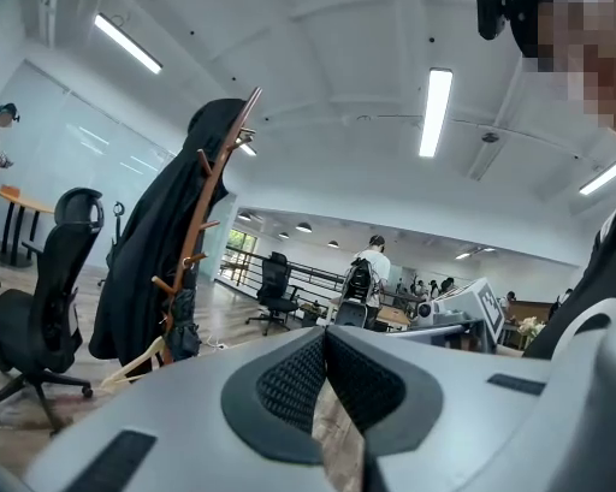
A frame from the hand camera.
nearest pick (pixel [373, 195], pixel [448, 104]): pixel [448, 104]
pixel [306, 110] depth (from camera): 290cm
pixel [477, 221] distance from lens: 257cm
which farther pixel [280, 372] or pixel [296, 166]: pixel [296, 166]
pixel [243, 261] z-depth: 480cm
